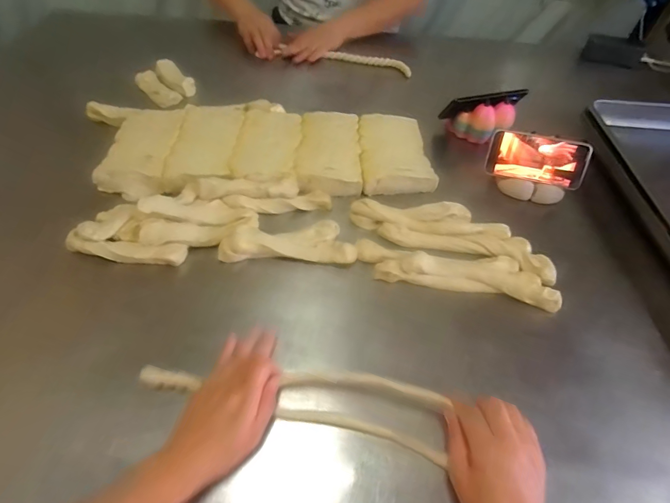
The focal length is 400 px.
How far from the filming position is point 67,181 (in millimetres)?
957

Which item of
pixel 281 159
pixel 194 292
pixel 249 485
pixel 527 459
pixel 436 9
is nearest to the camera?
pixel 527 459

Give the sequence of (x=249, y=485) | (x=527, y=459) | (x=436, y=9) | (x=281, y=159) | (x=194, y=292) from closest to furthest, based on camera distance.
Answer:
1. (x=527, y=459)
2. (x=249, y=485)
3. (x=194, y=292)
4. (x=281, y=159)
5. (x=436, y=9)

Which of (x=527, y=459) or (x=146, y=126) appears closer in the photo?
(x=527, y=459)

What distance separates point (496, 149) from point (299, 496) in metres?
0.581

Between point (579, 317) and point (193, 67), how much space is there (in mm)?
1260

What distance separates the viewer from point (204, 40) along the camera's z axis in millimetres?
1219

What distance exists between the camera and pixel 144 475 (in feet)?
1.097

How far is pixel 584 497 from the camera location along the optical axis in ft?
1.292

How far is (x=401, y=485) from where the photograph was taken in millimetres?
386

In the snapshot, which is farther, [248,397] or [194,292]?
[194,292]

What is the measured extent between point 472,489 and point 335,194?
43.7 centimetres

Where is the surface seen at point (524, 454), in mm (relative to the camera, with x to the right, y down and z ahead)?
(168, 180, 351)

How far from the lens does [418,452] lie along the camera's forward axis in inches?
15.87

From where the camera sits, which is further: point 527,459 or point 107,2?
point 107,2

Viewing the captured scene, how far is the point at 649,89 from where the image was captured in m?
1.494

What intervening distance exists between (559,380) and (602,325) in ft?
0.400

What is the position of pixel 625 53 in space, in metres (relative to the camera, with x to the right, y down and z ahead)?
(0.759, -0.517, 1.036)

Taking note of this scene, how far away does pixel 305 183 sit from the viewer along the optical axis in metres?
0.637

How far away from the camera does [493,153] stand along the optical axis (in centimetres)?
67.0

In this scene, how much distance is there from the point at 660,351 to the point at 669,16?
1.328 m

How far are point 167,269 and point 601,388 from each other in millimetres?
560

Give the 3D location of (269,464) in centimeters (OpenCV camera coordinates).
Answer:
(-6.5, 21.3, 39.8)
